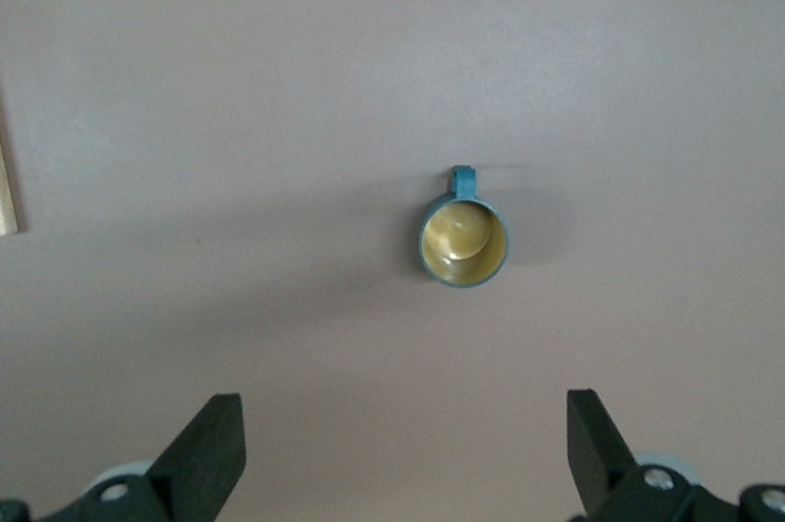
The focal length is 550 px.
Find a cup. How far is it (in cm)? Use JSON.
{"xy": [462, 233], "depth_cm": 57.7}
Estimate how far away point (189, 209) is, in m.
0.576
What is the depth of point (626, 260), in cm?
59.3
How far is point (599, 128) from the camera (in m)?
0.574
